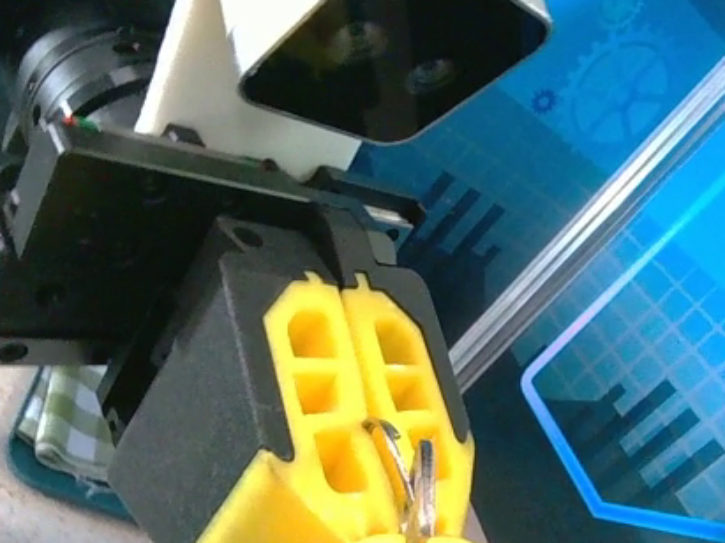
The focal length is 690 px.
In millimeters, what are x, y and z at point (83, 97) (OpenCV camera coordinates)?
(-68, -42, 175)

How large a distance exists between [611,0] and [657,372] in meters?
0.399

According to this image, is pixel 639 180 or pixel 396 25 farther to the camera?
pixel 639 180

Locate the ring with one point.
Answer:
(392, 464)

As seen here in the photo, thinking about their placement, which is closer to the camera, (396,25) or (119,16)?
(396,25)

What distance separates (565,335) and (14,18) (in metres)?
0.761

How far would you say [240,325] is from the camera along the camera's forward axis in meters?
0.115

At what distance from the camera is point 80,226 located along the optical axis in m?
0.122

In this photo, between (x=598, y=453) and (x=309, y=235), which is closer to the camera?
(x=309, y=235)

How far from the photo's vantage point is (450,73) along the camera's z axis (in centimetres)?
12.6

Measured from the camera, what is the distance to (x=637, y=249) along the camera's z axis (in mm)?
829

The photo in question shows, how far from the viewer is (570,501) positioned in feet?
2.489

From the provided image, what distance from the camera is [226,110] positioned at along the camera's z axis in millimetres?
144

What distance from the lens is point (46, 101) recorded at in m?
0.183

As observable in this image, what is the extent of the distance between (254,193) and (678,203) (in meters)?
0.785

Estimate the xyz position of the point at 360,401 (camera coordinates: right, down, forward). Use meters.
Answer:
(0.000, 0.023, 0.123)

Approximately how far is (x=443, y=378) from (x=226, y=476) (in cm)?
5.1

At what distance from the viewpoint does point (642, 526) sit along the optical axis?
0.680m

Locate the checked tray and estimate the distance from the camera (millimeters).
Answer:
(59, 416), 550 millimeters
